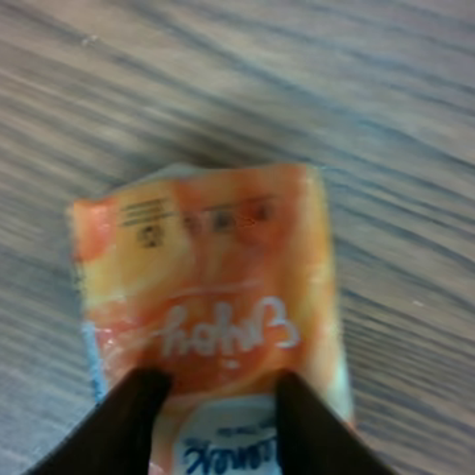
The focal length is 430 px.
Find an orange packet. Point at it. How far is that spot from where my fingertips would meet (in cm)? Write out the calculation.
Where the fingertips would meet: pixel (217, 392), depth ≈ 9.5 cm
Orange packet: pixel (202, 246), depth ≈ 8.5 cm
Ahead = object depth - fingertip depth = 8.5 - 9.5 = -1.0 cm
Right of the fingertips ≈ -0.3 cm
Down from the fingertips ≈ -3.3 cm
Total distance = √(ahead² + right² + down²) = √((-1.0)² + (-0.3)² + (-3.3)²) = 3.5 cm
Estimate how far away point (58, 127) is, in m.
0.110
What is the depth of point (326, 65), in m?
0.105
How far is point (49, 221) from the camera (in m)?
0.112
